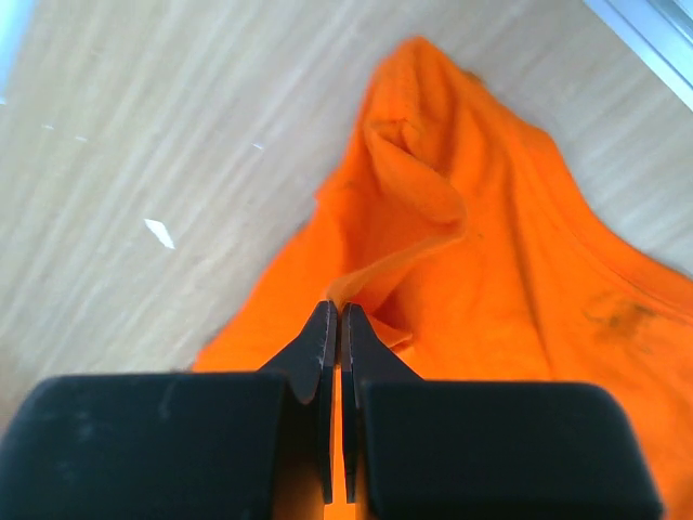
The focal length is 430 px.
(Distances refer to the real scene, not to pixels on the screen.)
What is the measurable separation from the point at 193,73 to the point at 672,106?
11.31 inches

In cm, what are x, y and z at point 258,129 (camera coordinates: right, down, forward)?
(-6.1, -8.8, 28.8)

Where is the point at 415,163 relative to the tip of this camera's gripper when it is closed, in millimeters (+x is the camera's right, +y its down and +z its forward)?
(41, -73, 94)

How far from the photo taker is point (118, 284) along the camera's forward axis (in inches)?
14.64

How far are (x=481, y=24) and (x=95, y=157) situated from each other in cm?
30.4

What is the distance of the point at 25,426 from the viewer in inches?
1.27

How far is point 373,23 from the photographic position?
24.6 cm

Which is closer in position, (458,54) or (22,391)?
(458,54)

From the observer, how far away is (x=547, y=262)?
0.244 meters

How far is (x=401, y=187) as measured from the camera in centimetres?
25.3

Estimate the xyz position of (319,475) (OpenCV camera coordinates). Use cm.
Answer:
(-0.4, 3.4, 6.7)

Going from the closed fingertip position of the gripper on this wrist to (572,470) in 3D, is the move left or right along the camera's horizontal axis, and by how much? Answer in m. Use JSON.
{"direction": "right", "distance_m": 0.019}

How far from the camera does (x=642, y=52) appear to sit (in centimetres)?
20.8

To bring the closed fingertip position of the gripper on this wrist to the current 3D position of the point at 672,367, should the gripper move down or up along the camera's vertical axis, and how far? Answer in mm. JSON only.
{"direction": "down", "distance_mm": 42}

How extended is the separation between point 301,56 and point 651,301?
24.8 centimetres

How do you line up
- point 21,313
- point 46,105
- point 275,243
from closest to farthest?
point 275,243, point 46,105, point 21,313

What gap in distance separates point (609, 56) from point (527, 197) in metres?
0.079

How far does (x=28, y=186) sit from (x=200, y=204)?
0.612 feet

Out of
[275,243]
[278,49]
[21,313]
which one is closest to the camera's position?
[278,49]

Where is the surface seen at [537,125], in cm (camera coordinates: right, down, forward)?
(10.4, -7.4, 23.1)

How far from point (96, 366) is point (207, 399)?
45.6 cm

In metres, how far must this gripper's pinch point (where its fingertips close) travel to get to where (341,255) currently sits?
0.131

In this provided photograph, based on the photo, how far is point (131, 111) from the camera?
1.045 ft

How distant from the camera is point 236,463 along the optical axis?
31 millimetres

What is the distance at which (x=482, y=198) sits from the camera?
249mm

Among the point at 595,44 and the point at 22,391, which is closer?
the point at 595,44

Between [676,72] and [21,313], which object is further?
[21,313]
